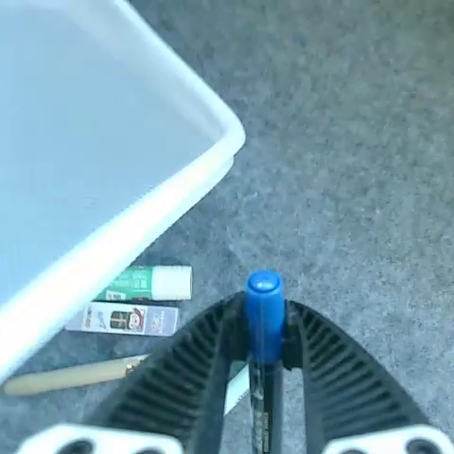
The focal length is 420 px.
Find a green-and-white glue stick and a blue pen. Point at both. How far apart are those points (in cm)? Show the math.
Green-and-white glue stick: at (138, 283), depth ≈ 24.6 cm
Blue pen: at (264, 302), depth ≈ 11.4 cm
Gap across the image ≈ 8.1 cm
Depth gap = 24.6 − 11.4 = 13.2 cm
Distance = √(gap across the image² + depth gap²) = √(8.1² + 13.2²) = 15.5 cm
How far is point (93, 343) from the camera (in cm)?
25.5
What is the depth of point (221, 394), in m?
0.10
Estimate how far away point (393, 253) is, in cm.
29.6
